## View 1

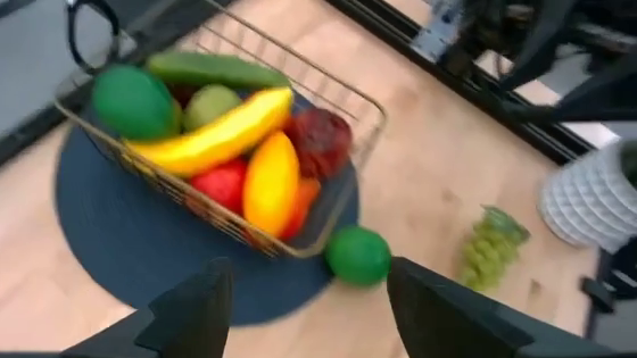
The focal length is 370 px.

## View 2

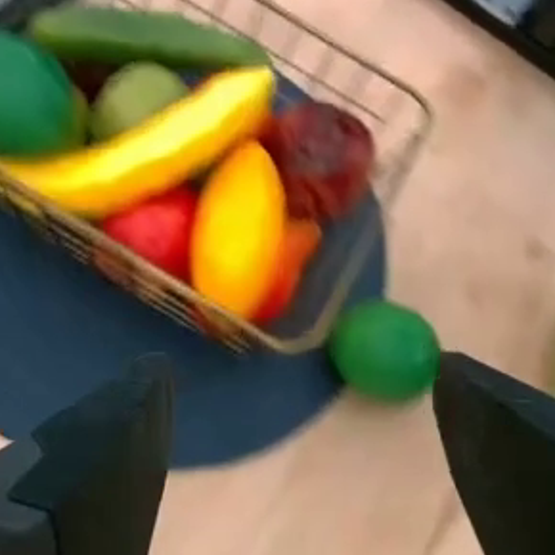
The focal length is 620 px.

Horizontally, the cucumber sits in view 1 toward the left.
